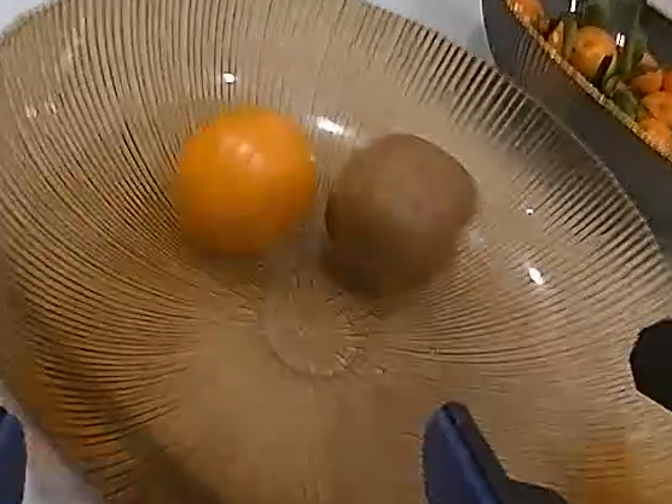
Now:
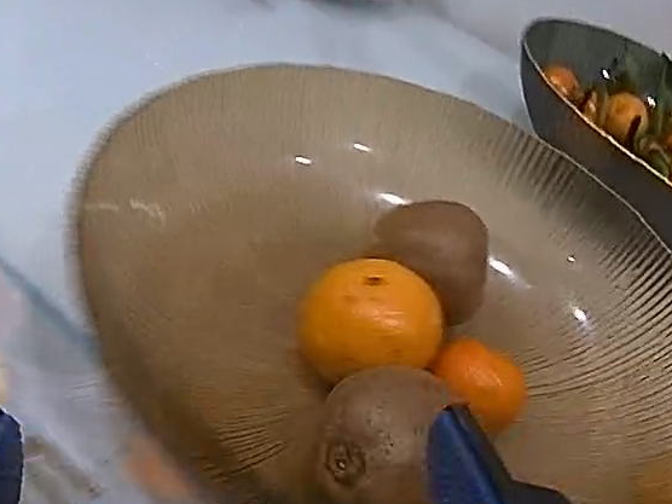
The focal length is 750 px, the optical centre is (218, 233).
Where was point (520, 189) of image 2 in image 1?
[475, 124]
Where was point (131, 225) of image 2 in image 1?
[29, 138]
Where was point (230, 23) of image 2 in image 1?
out of view
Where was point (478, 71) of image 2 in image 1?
out of view
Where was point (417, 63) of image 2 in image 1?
out of view
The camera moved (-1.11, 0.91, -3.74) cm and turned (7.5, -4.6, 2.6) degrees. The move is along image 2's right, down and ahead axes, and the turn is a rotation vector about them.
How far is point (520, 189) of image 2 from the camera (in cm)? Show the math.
Same point in image 1: (475, 124)
Lens distortion: too large to triangulate
Estimated depth: about 36.0 cm
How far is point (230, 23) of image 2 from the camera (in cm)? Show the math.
Same point in image 1: out of view, so can't triangulate
Estimated depth: about 55.1 cm
